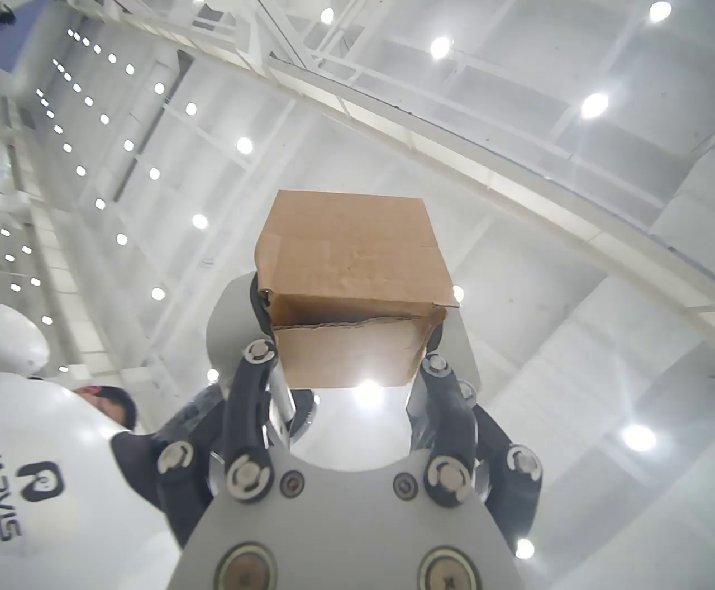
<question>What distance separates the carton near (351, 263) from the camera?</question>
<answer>0.3 ft</answer>
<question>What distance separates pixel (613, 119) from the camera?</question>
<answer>11.3 ft</answer>
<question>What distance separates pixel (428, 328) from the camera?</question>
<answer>0.3 ft</answer>
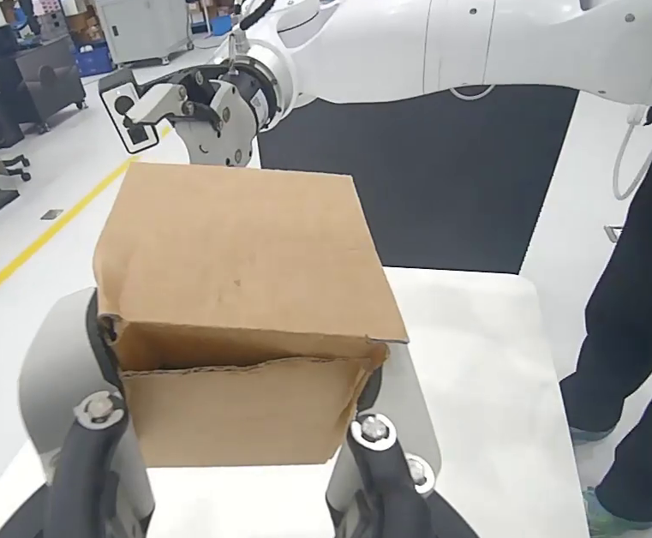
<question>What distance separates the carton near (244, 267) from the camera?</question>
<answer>0.4 ft</answer>
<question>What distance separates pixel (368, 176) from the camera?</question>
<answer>3.8 ft</answer>
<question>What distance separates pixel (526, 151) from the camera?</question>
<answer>3.6 ft</answer>
